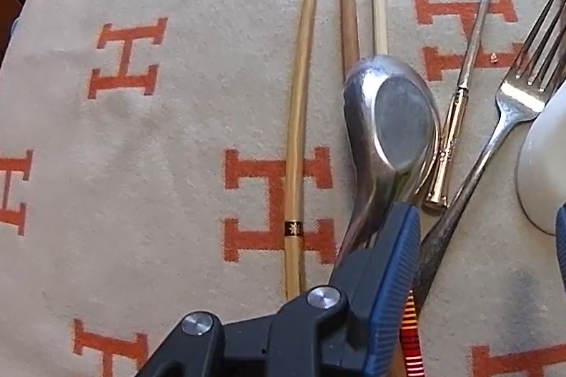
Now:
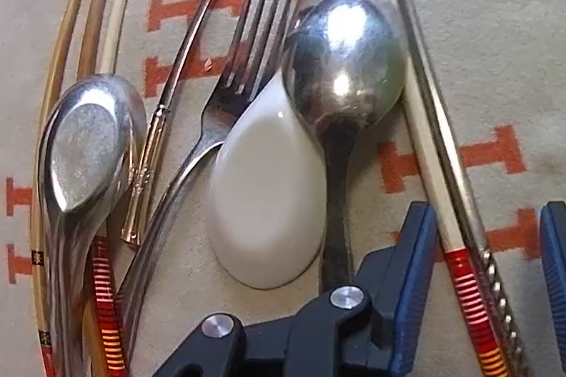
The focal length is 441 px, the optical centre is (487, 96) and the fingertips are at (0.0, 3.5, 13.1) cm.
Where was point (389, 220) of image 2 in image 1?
out of view
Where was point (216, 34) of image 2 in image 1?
[494, 35]
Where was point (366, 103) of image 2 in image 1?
out of view
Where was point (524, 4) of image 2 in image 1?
out of view
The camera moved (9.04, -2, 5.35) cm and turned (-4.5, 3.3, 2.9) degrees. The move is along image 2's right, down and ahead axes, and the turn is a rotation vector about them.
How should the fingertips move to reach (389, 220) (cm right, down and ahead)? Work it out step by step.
Same point in image 1: out of view, so can't triangulate
Depth by eye ≈ 12.7 cm
Right of the camera ≈ -3.0 cm
Down from the camera ≈ 3.7 cm
Offset = (right, down, depth) − fingertips = (-3.0, 3.7, 12.7) − (0.0, 3.5, 13.1) = (-3.0, 0.2, -0.4) cm
Between the fingers? maybe
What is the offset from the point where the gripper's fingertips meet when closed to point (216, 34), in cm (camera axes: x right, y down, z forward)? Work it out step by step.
Same point in image 1: (494, 35)
Lens distortion: too large to triangulate
Depth by eye ≈ 13.9 cm
Right of the camera ≈ -10.0 cm
Down from the camera ≈ -2.3 cm
Offset = (right, down, depth) − fingertips = (-10.0, -2.3, 13.9) − (0.0, 3.5, 13.1) = (-10.0, -5.8, 0.8) cm
Between the fingers? no
